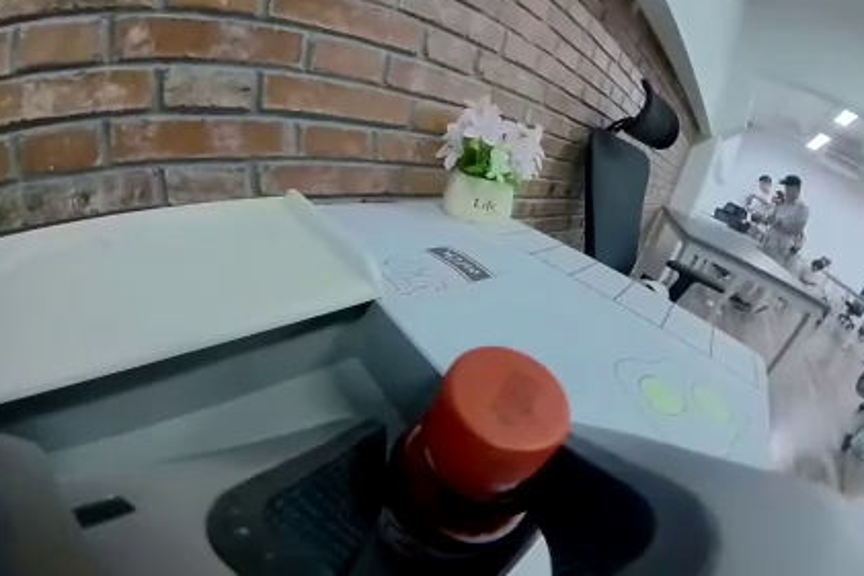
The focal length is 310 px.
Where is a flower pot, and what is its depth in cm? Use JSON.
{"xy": [473, 199], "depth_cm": 50.9}
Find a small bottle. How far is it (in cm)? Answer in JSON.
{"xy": [495, 421], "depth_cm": 7.6}
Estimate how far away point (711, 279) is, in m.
0.970
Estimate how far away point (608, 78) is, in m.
0.817
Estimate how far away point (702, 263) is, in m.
1.153
